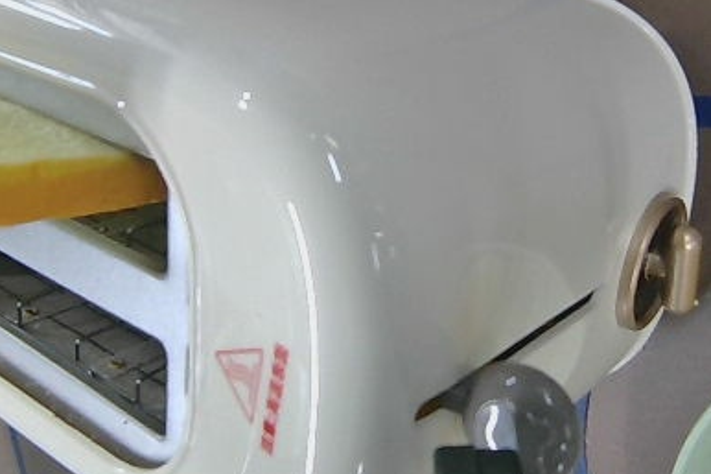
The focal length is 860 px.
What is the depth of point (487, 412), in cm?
15.8
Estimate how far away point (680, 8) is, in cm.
25.9
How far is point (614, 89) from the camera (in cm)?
22.0
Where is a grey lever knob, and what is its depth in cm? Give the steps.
Location: (520, 417)
Opposite edges: (469, 380), (576, 458)
Size in pixels = sqrt((576 - 469)**2 + (458 - 380)**2) = 132 px
Actual size ~ 2.4 cm
Depth = focal length * actual size / size in pixels = 860 * 2.4 / 132 = 15.6 cm
